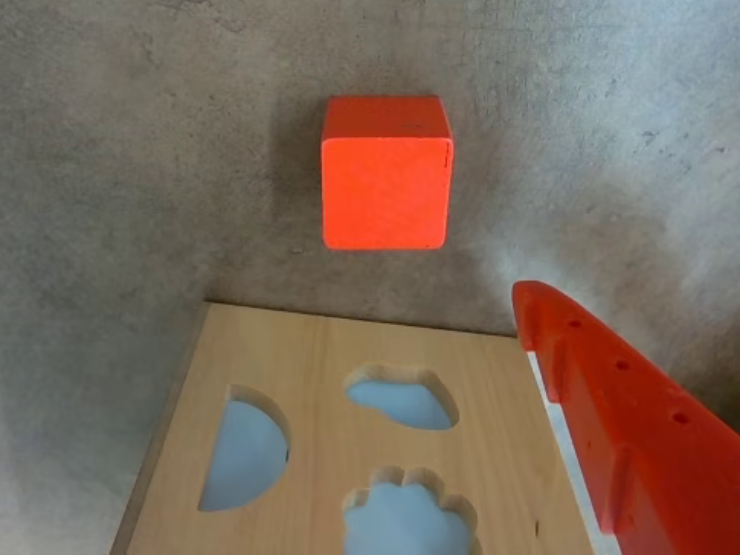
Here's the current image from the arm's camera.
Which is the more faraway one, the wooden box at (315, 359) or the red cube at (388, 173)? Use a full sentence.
Ranking the wooden box at (315, 359) and the red cube at (388, 173) by depth, the farther comes out as the wooden box.

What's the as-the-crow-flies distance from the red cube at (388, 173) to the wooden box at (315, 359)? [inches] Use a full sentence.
In the real scene, the red cube at (388, 173) and the wooden box at (315, 359) are separated by 3.1 in, point to point.

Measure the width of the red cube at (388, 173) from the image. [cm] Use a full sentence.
The red cube at (388, 173) measures 2.7 cm across.

